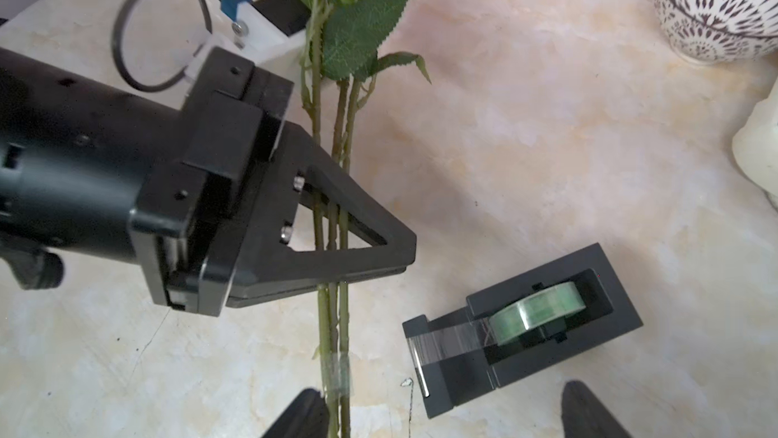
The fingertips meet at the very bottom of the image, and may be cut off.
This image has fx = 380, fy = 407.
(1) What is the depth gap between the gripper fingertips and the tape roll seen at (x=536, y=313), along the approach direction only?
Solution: 2.9 in in the pointing direction.
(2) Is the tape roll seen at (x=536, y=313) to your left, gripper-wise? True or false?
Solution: false
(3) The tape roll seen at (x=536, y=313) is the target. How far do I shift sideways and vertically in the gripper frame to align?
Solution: Go 1.7 in to the right and 1.6 in down.
